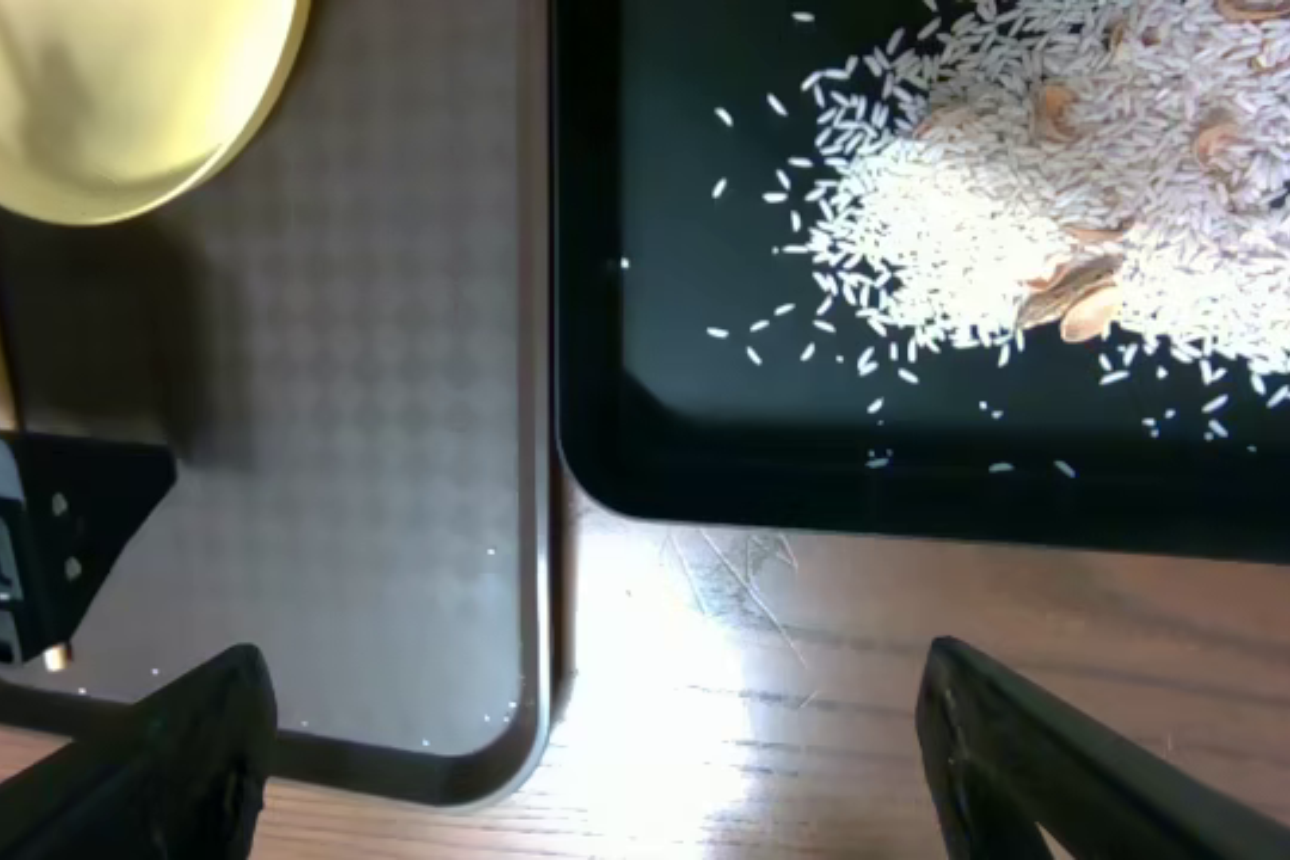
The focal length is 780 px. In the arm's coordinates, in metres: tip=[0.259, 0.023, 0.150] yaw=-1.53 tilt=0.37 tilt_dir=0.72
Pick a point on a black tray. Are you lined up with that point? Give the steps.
Black tray: pixel (713, 440)
Going straight down, the gripper lands at: (702, 468)
Gap right in the picture: about 0.003 m
Gap up in the picture: about 0.009 m
Picture right, in the arm's axes = (cos(yaw), sin(yaw)) = (cos(-1.53), sin(-1.53)) = (0.041, -0.999)
Picture up, in the arm's axes = (-sin(yaw), cos(yaw)) = (0.999, 0.041)
Move = gap right * picture right + gap up * picture up = 0.003 * (0.041, -0.999) + 0.009 * (0.999, 0.041) = (0.009, -0.003) m
Target = tip + move = (0.259, 0.023) + (0.009, -0.003) = (0.268, 0.020) m
Length of the move = sqrt(0.009^2 + (-0.003)^2) = 0.009 m
Lined up (within 0.02 m)? 0.009 < 0.02, so yes
